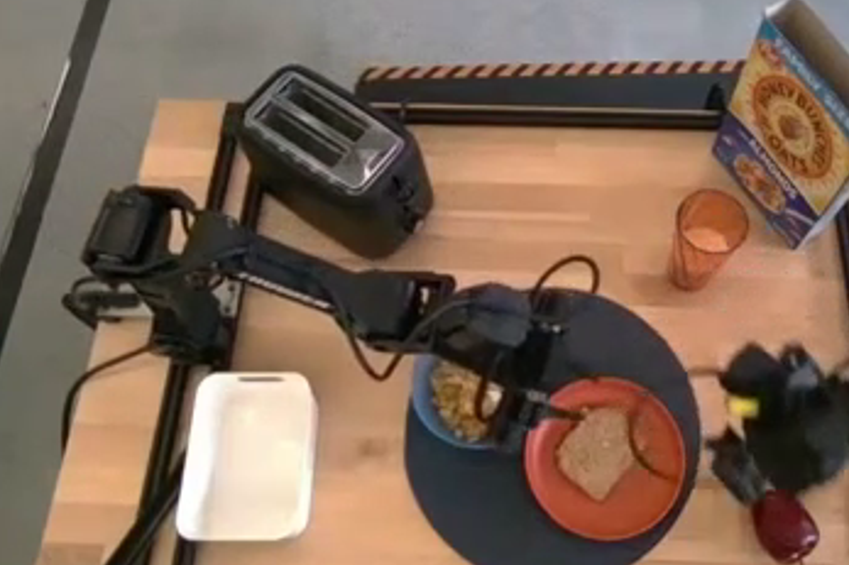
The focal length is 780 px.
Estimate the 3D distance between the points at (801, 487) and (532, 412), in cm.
28.2
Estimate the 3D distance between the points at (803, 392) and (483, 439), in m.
0.33
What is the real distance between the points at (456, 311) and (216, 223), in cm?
22.5
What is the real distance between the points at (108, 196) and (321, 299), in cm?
20.9
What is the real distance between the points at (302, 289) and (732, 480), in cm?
44.2
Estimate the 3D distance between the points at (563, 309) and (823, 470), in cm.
30.8
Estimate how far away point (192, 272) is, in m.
0.69
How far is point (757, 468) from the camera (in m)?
0.75
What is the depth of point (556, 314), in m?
0.84
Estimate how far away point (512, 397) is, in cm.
83.2
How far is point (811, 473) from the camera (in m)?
0.65
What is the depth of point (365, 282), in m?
0.75
